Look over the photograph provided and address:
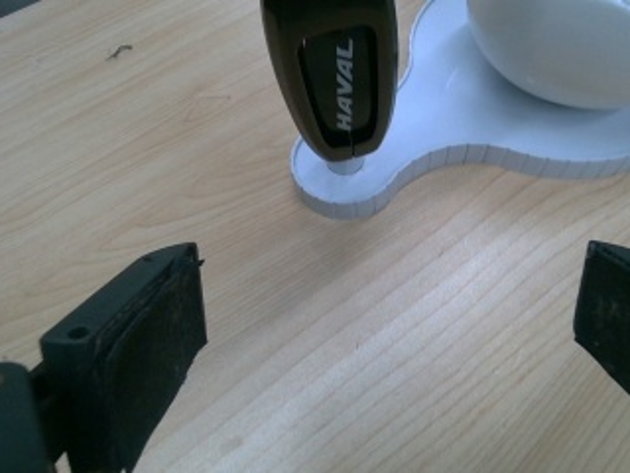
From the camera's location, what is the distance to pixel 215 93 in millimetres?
276

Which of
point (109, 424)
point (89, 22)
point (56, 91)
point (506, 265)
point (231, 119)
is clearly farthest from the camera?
point (89, 22)

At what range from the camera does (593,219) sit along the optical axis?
0.206 meters

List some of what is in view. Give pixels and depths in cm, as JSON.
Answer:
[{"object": "key fob", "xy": [333, 73], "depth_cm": 13.9}]

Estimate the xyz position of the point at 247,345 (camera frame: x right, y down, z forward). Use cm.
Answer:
(-3.1, 5.1, 20.0)

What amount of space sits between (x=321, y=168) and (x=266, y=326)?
0.085 metres

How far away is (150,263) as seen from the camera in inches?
3.36

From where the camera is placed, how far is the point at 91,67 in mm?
300

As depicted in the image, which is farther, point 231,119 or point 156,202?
point 231,119

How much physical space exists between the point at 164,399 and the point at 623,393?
0.183m

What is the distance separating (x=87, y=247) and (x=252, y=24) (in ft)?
0.609

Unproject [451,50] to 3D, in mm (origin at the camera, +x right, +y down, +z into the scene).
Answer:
(84, -114, 256)

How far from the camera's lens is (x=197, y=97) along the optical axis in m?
0.276

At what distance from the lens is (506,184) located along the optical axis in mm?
222

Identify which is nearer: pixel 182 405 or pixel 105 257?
pixel 182 405

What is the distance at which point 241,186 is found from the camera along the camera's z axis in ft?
0.792

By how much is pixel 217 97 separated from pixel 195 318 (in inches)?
8.33

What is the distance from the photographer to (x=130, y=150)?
0.860 ft
